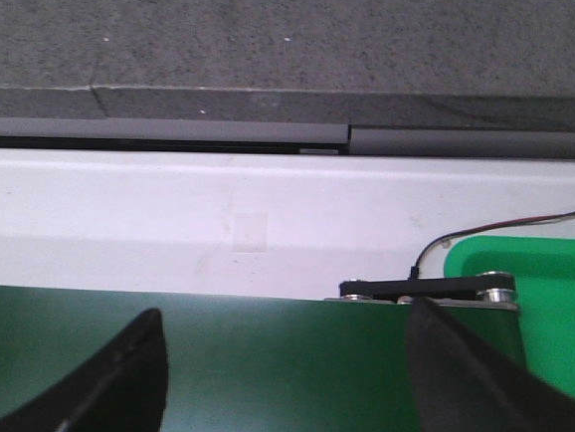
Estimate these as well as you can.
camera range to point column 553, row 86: 380 mm
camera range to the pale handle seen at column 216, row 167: Not in view
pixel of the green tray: column 553, row 309
